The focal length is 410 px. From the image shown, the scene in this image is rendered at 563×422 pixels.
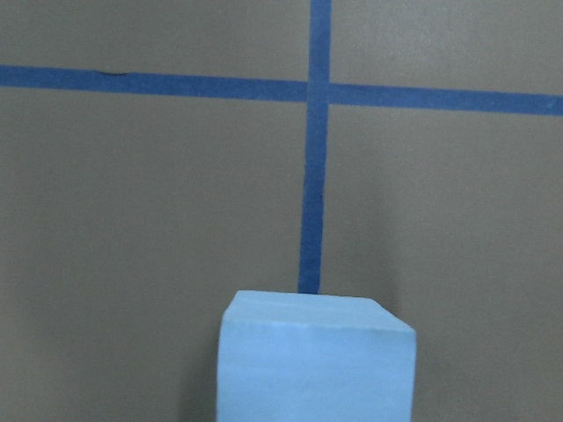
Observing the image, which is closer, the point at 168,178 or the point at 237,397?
the point at 237,397

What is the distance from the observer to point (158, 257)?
183 mm

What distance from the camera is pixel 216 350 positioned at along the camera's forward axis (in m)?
0.18

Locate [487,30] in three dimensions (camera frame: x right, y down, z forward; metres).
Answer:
(0.098, -0.085, 0.192)

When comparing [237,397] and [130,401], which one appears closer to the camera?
[237,397]

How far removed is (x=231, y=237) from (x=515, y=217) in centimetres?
13.0

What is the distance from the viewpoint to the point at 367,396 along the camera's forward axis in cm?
11.7

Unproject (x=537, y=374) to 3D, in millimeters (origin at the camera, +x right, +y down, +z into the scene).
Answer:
(116, 74, 182)

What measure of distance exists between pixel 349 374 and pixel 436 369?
0.279ft

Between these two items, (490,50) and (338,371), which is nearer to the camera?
(338,371)

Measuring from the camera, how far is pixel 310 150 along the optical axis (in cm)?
18.7

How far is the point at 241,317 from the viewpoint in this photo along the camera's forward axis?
4.78 inches

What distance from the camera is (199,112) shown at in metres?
0.19

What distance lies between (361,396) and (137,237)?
0.12 meters

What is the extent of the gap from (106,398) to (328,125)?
0.516 feet

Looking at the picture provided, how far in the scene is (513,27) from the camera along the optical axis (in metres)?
0.19

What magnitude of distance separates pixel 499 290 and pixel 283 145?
0.388 feet

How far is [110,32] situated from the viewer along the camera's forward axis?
0.617 ft

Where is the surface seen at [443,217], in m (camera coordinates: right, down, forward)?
(0.074, 0.004, 0.186)

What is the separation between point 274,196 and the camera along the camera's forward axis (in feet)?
0.61

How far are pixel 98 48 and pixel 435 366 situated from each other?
0.693 ft
